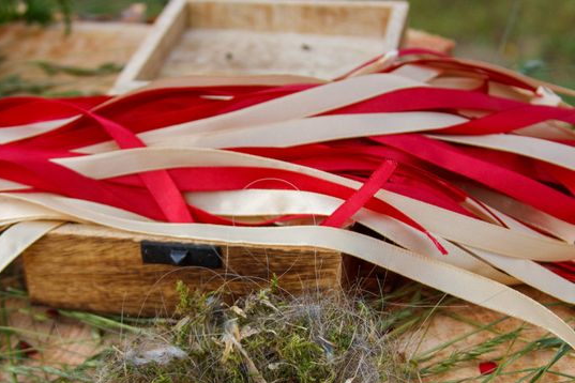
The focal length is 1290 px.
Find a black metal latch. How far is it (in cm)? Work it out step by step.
Pixel: (181, 254)
Edge pixels: (141, 249), (222, 258)
Size in pixels = √((222 − 141)² + (258 − 249)²) = 81 px
Physical size ≈ 3.3 cm
Distance = focal length × physical size / size in pixels = 1290 × 3.3 / 81 = 52.6 cm
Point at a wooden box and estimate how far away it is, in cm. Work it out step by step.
Pixel: (154, 285)
Edge pixels: (24, 267), (341, 272)
Size in pixels = √((341 − 24)² + (272 − 267)²) = 317 px
Physical size ≈ 13.2 cm
Distance = focal length × physical size / size in pixels = 1290 × 13.2 / 317 = 53.7 cm
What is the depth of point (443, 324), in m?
0.530
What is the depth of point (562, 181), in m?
0.542
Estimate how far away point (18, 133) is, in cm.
58.4
